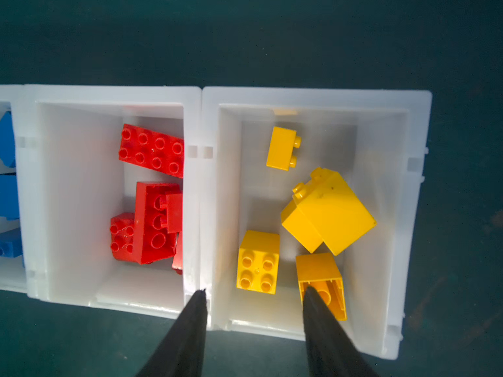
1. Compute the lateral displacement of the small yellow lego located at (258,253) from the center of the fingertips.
0.9 centimetres right
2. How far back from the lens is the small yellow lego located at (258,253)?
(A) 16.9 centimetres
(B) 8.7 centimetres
A
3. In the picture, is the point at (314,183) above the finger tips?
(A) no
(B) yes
B
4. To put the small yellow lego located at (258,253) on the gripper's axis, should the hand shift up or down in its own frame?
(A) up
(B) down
B
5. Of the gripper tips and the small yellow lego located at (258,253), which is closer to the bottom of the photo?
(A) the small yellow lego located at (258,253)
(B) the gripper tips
B
